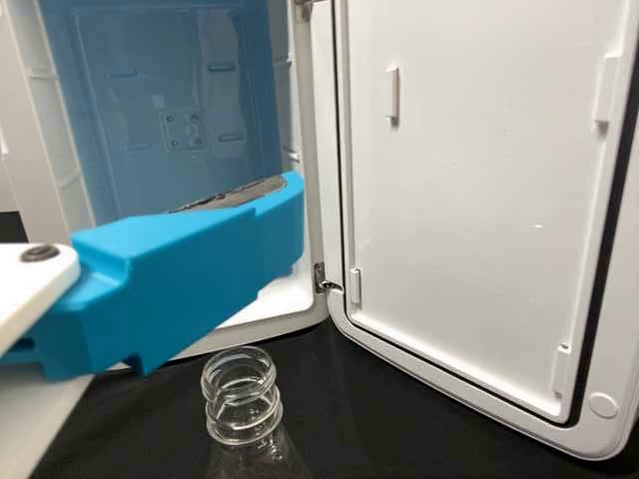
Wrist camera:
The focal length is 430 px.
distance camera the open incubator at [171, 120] Somewhere near 550 mm.
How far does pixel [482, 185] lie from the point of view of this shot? Estimated at 293 mm.
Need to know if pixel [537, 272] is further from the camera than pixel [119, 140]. No.
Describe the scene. A white appliance like a mini fridge or incubator stands with its door open, showing a blue interior back wall. A clear glass container sits in front of it on a black surface. A bright blue gripper finger reaches in from the left.
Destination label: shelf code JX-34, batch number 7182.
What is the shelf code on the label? The shelf code is JX-34.
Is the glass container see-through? Yes, the glass container is see-through.
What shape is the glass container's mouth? Round
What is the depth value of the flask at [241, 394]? That's 210 mm.
